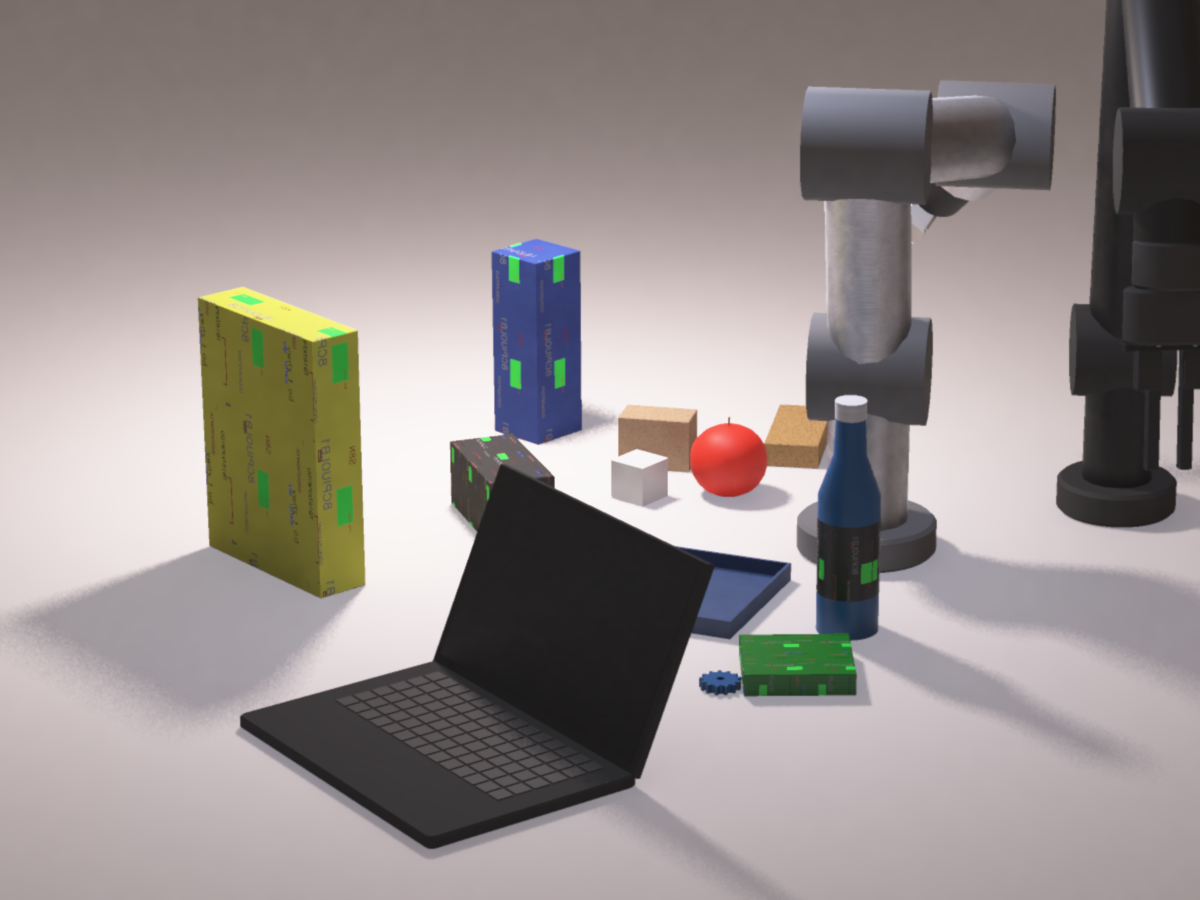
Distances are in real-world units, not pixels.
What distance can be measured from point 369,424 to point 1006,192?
1.261 meters

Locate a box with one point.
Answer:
(797, 665)

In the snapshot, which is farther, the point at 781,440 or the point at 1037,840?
the point at 781,440

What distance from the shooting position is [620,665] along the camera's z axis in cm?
310.5

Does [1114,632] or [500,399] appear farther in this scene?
[500,399]

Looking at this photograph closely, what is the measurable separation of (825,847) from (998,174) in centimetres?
91.7

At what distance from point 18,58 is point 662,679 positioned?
114.77 inches

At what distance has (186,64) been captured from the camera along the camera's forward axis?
5632 mm

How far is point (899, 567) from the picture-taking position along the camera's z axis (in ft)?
11.615

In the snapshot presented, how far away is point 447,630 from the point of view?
330.0 cm

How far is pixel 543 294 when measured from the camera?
3859 millimetres

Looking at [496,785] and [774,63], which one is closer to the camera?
[496,785]

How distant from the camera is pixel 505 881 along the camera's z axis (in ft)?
9.512

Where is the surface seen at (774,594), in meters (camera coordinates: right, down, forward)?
(0.171, 0.142, 3.483)

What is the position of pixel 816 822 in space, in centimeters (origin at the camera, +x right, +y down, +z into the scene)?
(18.3, 31.5, 300.0)

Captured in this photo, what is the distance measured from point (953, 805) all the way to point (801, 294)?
1493 mm

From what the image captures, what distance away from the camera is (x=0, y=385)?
4117 mm

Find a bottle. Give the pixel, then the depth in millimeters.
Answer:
[848,531], 3339 millimeters

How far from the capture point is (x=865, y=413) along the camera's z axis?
3.324 metres
